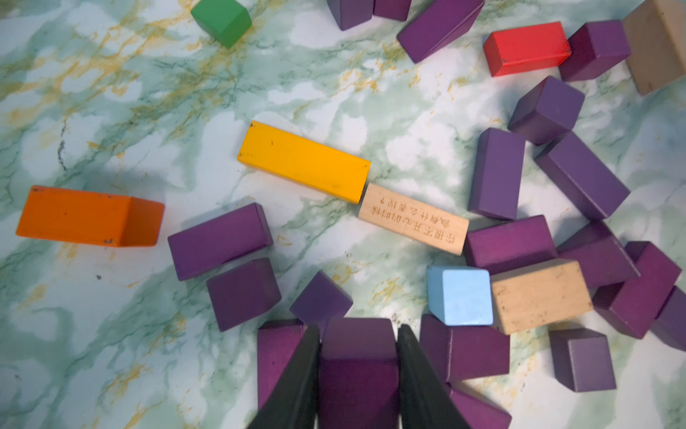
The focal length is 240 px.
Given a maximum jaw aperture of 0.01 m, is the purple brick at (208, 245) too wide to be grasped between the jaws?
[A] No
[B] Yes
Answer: [B] Yes
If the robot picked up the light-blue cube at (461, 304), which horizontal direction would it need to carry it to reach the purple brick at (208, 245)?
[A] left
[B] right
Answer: [A] left
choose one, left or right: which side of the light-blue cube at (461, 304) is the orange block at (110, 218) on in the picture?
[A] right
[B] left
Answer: [B] left
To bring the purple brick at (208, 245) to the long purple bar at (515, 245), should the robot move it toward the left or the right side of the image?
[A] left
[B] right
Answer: [B] right
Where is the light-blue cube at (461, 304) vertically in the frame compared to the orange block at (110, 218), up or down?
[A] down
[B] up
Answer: [A] down
